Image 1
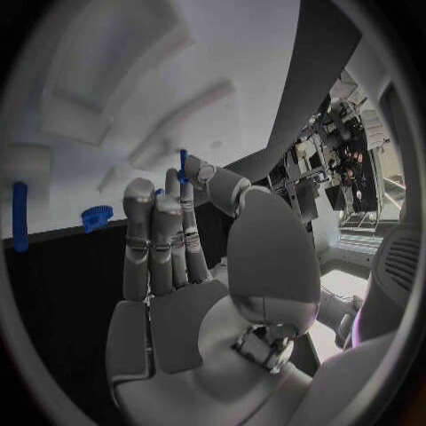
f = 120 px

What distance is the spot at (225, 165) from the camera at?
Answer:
0.233 m from the camera.
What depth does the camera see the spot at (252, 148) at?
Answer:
I'd estimate 0.196 m.
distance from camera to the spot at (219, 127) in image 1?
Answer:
The depth is 0.111 m.
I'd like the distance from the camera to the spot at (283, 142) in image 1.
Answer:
0.211 m.
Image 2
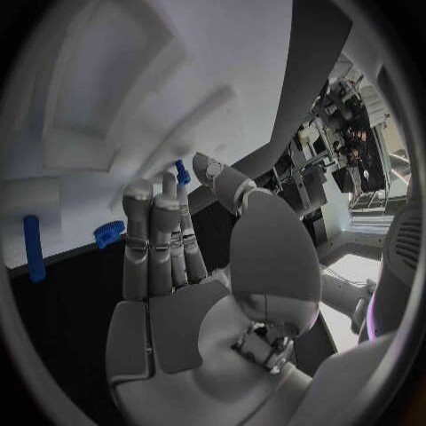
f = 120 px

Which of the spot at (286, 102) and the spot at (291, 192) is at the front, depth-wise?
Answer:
The spot at (286, 102).
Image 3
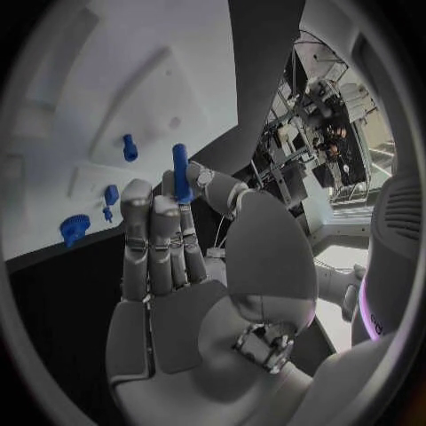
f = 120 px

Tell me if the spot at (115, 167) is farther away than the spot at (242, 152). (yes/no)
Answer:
no
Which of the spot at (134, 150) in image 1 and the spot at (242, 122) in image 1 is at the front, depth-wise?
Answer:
That's the spot at (134, 150) in image 1.
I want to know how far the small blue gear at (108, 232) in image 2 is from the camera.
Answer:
0.174 m or so.
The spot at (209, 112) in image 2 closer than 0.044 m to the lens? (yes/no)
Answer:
no
